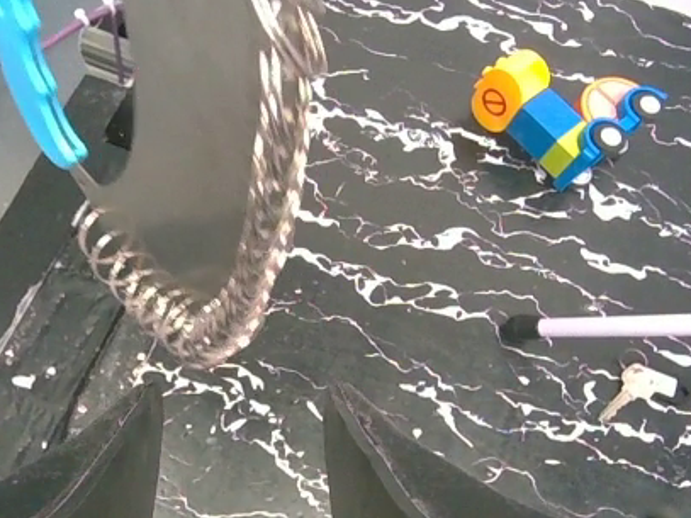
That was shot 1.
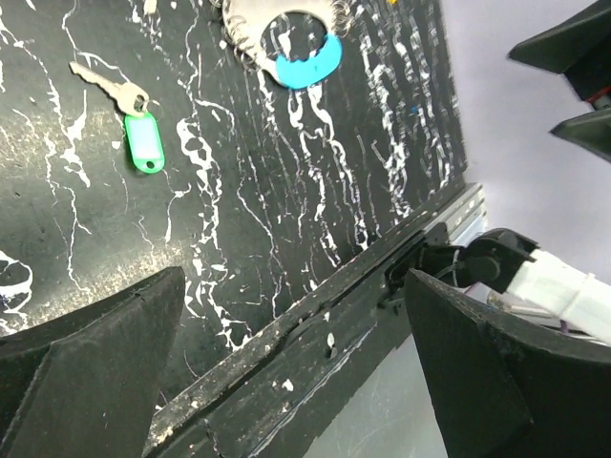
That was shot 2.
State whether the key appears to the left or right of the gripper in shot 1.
Right
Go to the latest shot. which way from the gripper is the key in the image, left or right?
Left
